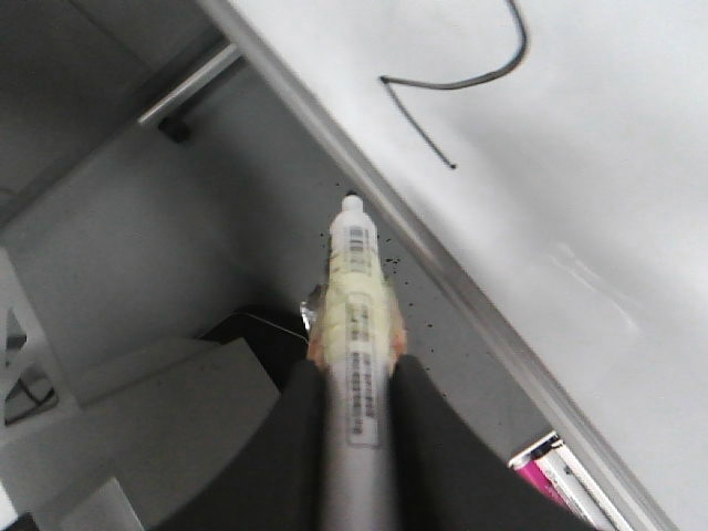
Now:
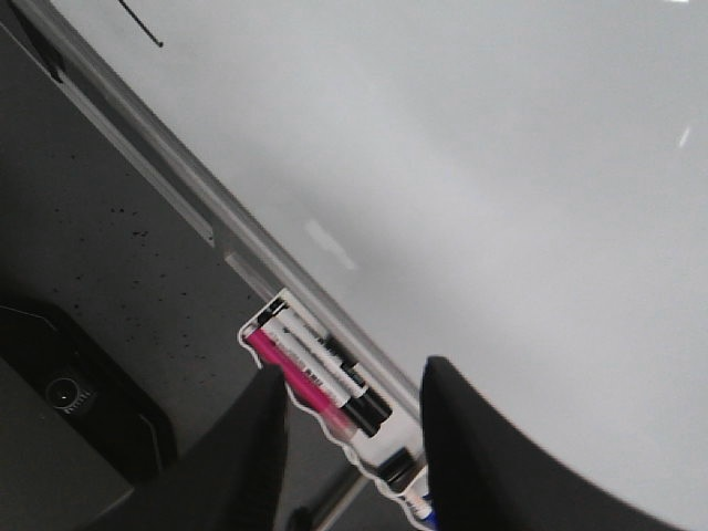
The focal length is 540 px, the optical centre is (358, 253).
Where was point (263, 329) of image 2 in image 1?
[539, 464]
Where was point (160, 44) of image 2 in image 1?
[453, 166]
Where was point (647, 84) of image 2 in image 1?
out of view
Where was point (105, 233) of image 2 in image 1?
hidden
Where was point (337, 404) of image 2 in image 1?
out of view
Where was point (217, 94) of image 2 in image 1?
[528, 237]
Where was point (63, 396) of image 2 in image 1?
hidden
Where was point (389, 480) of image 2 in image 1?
out of view
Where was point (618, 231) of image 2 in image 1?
out of view
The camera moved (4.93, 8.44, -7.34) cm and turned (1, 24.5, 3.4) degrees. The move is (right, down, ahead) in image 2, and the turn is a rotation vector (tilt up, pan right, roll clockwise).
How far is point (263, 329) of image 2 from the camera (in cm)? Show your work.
Match in image 1: (539, 464)
Lens distortion: small
Corrected for the turn = (539, 464) rotated by (-1, -24.5, -3.4) degrees = (314, 460)
Parallax in y = 460 - 329 = 131 px
Pixels from centre = 460 - 253 = 207 px
Depth = (focal length * move down - pixels from centre * move ahead) / parallax = (540 * 8.44 - 207 * (-7.34)) / 131 = (4557.6 - (-1519.38)) / 131 = 6076.98 / 131 = 46.4 cm
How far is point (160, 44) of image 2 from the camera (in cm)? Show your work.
Match in image 1: (453, 166)
Lens distortion: small
Corrected for the turn = (453, 166) rotated by (-1, -24.5, -3.4) degrees = (213, 176)
Parallax in y = 176 - 44 = 132 px
Pixels from centre = 176 - 253 = -77 px
Depth = (focal length * move down - pixels from centre * move ahead) / parallax = (540 * 8.44 - (-77) * (-7.34)) / 132 = (4557.6 - 565.18) / 132 = 3992.42 / 132 = 30.2 cm
